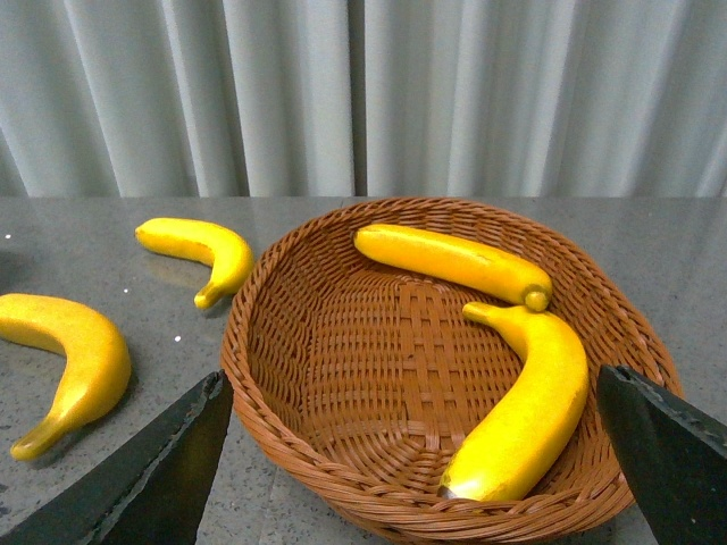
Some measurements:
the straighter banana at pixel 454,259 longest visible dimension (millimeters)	175
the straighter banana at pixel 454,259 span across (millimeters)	38
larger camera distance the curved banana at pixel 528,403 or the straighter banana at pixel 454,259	straighter banana
